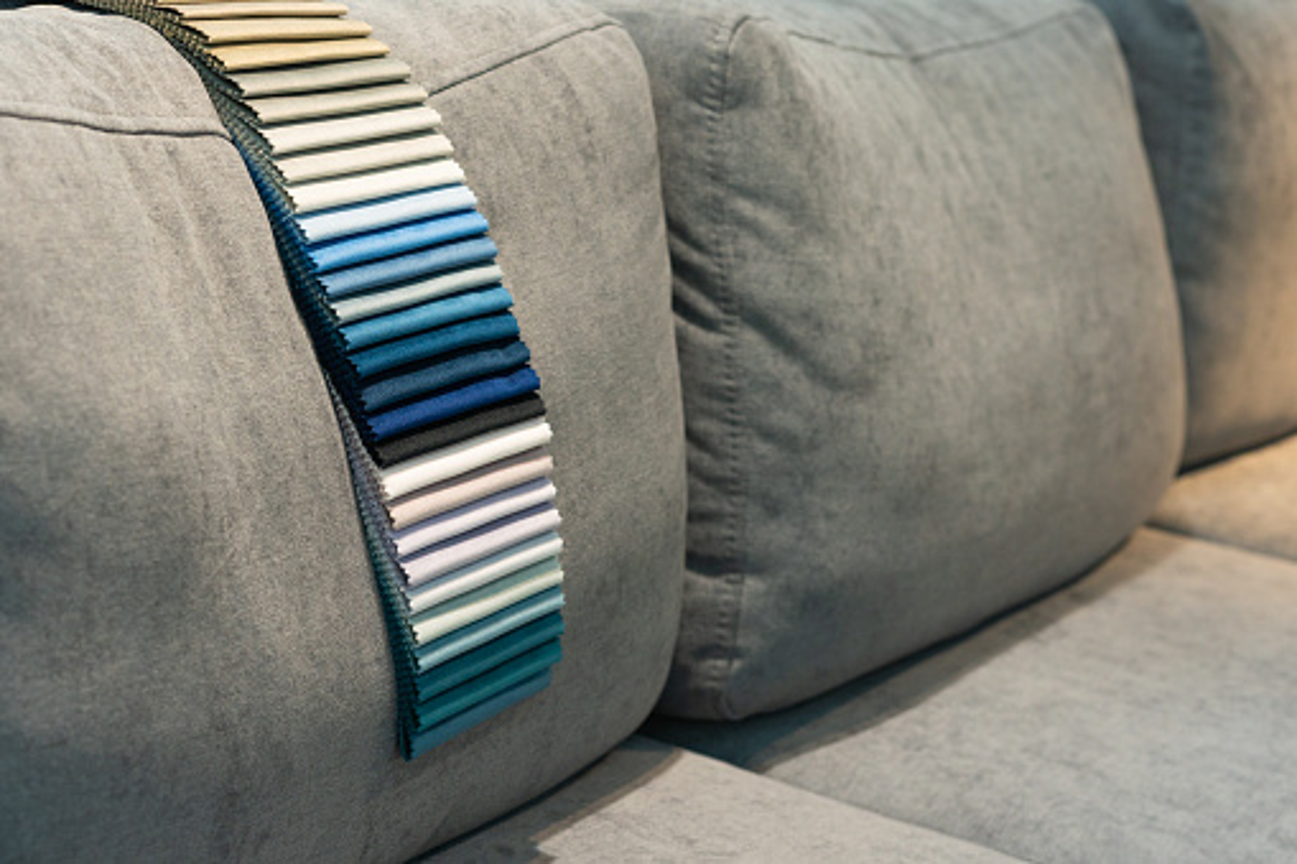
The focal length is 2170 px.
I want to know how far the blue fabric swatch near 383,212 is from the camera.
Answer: 1296 millimetres.
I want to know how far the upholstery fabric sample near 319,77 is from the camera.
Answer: 1313 millimetres.
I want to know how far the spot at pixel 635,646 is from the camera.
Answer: 1468 millimetres.
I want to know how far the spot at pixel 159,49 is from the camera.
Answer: 1284 millimetres.
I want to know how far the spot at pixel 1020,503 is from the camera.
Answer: 1745 millimetres.
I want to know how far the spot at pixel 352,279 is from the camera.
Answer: 1269 millimetres.
